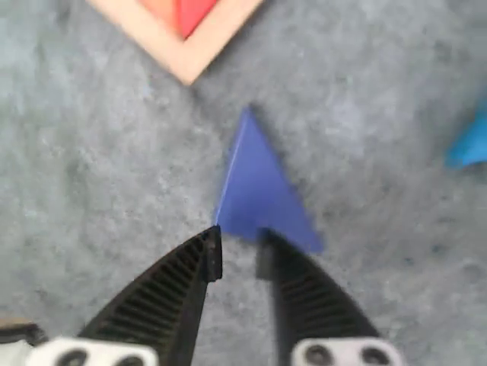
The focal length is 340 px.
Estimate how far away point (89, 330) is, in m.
0.079
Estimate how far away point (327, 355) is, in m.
0.072
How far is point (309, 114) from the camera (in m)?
0.124
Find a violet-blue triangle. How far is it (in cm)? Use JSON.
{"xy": [259, 191], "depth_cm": 12.9}
